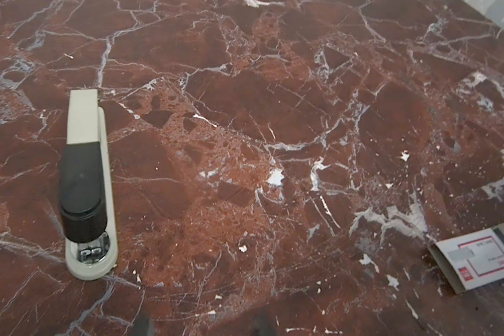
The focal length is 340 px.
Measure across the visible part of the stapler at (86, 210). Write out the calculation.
Actual size ~ 15.0 cm
Opposite edges: (75, 90), (93, 279)
Size in pixels = sqrt((93 - 75)**2 + (279 - 90)**2) = 190 px
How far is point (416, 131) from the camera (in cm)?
39.7
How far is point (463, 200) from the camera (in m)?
0.345
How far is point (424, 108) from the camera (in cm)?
42.5
